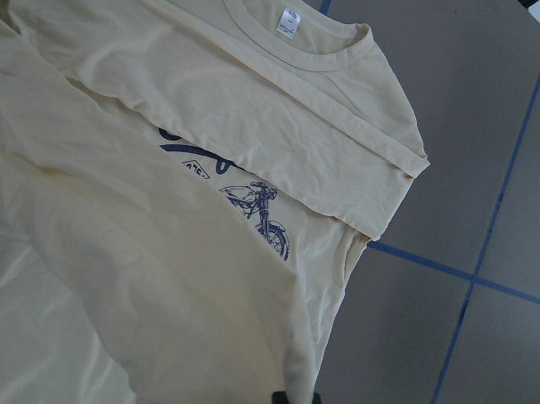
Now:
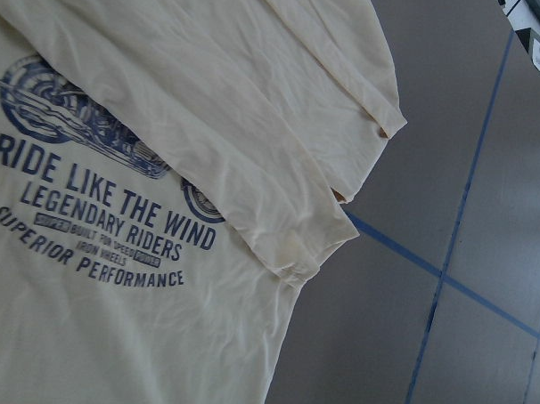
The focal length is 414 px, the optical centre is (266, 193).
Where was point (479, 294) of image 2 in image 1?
[514, 288]
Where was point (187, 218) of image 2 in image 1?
hidden
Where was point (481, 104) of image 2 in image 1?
[515, 121]
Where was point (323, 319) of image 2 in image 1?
[360, 326]
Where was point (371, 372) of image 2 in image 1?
[405, 360]
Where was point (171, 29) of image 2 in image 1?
[231, 146]
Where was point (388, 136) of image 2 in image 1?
[413, 176]
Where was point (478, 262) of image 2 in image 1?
[513, 262]
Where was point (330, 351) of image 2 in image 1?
[367, 348]
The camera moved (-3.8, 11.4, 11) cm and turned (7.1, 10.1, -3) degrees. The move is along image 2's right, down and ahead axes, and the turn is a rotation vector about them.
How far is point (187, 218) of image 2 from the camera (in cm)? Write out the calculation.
In image 1: hidden, so can't triangulate
Estimated depth ≈ 30.7 cm
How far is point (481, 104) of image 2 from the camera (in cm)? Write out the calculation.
In image 1: (515, 121)
Lens distortion: small
Corrected for the turn = (515, 121) rotated by (-7.1, -10.1, 3) degrees = (424, 187)
Disparity in y = 187 − 104 = 83 px
Pixels from centre = 187 − 193 = -6 px
Depth = (focal length × move down − pixels from centre × move ahead) / disparity = (414 × 11.4 − (-6) × 11) / 83 = (4719.6 − (-66)) / 83 = 4785.6 / 83 = 57.7 cm
